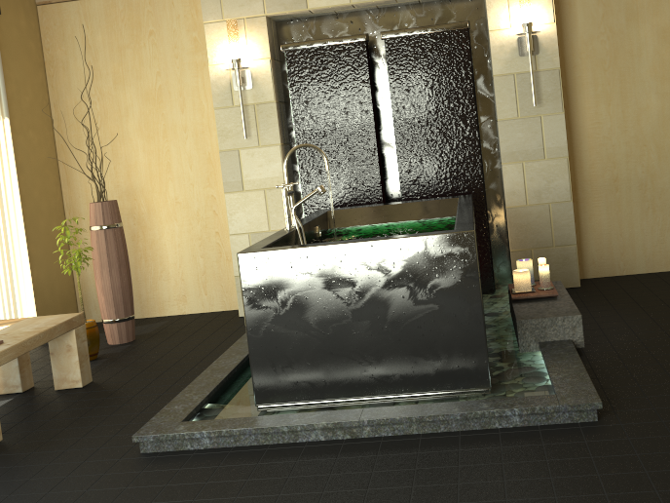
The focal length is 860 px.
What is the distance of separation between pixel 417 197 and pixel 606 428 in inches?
121

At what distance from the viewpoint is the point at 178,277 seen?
6.82 m

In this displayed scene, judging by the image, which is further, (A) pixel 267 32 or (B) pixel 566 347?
(A) pixel 267 32

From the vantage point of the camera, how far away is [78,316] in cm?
492

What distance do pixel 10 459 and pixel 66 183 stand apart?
343cm

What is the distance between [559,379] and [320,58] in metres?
3.26

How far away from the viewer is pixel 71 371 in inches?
193

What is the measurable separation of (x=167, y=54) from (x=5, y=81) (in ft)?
3.86

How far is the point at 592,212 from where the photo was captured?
6.27 metres

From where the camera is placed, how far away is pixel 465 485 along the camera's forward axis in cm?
293

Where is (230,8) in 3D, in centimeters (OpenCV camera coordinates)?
(-75, -174, 614)

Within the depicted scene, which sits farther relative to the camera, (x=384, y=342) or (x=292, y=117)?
(x=292, y=117)

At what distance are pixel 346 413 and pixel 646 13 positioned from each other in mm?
4026

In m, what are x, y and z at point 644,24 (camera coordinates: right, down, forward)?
(2.22, -1.62, 6.03)

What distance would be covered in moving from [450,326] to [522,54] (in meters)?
2.78

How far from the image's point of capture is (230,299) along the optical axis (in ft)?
22.2

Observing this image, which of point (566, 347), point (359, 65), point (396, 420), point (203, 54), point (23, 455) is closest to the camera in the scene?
point (396, 420)

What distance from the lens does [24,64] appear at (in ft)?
21.2

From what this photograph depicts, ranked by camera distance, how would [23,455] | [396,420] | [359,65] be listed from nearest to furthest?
[396,420], [23,455], [359,65]

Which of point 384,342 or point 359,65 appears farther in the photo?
point 359,65

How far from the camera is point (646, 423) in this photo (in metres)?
3.28

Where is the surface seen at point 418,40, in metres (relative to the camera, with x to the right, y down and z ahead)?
(0.59, -1.48, 5.99)

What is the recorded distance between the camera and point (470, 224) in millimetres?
3953
